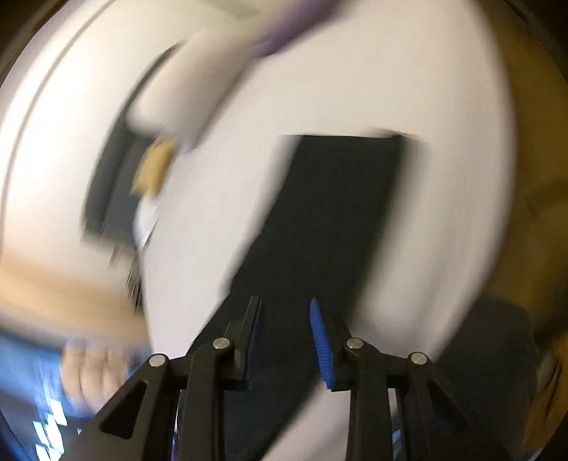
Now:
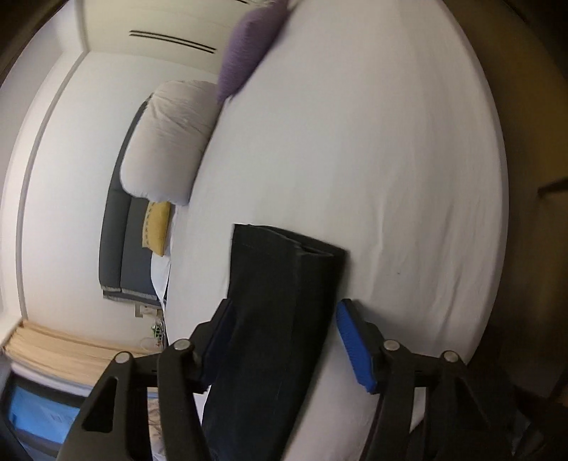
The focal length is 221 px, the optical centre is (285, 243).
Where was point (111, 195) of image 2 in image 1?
[114, 134]
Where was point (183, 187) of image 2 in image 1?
[195, 133]
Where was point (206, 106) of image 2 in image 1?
[238, 61]
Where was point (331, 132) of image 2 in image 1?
[397, 96]
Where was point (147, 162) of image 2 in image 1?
[165, 101]
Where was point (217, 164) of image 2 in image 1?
[245, 112]
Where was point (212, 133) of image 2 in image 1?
[237, 88]
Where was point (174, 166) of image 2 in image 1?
[192, 111]
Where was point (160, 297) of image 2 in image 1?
[141, 245]
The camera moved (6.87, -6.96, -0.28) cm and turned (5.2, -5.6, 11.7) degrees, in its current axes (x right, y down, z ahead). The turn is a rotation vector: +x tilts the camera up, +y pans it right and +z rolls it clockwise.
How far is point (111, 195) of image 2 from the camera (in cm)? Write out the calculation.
Same point in image 1: (114, 134)
Lens distortion: too large to triangulate
Depth ≈ 150.2 cm
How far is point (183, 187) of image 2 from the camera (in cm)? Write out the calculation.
Same point in image 1: (195, 133)
Lens distortion: too large to triangulate
Depth ≈ 89.2 cm
